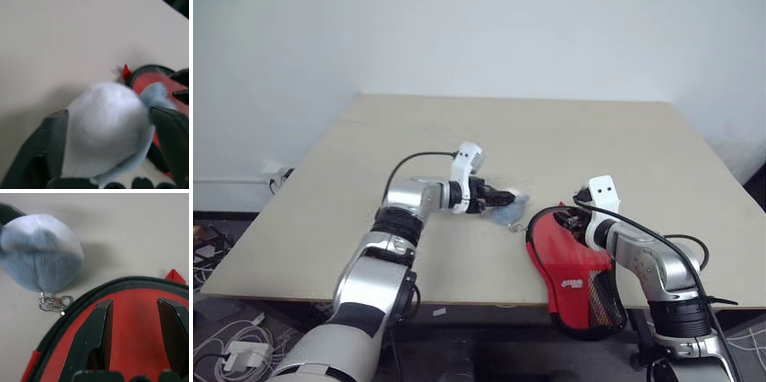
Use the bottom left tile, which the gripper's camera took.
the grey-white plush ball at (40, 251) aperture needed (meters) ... 0.068
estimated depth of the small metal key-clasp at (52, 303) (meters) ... 0.163
